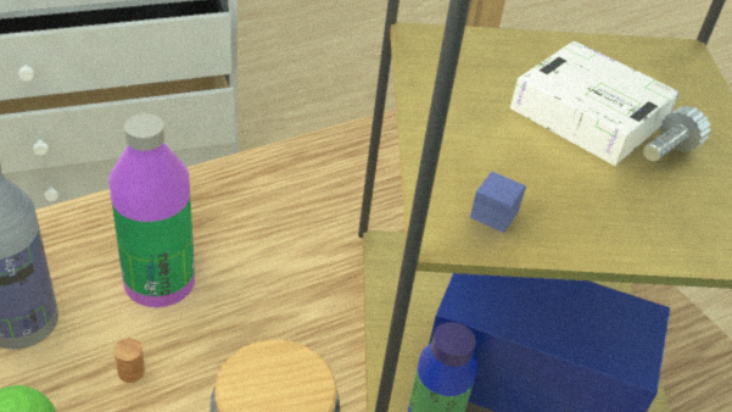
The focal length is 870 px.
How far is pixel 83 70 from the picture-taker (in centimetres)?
162.7

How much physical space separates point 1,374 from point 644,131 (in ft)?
1.724

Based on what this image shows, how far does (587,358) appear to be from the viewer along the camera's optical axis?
0.640 meters

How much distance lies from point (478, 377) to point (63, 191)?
1.364 meters

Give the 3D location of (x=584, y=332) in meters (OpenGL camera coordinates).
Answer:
(0.161, -0.094, -0.658)

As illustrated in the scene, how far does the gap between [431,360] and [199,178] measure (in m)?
0.360

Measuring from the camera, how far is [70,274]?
0.772 m

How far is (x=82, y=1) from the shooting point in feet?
5.207

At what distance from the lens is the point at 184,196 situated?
0.692 m

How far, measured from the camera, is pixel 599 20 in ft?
8.829

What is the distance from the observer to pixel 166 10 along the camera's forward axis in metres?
1.802

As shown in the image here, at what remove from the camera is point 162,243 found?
703 mm

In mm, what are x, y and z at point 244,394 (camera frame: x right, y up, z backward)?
(-81, -125, -573)

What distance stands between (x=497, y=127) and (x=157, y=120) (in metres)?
0.260
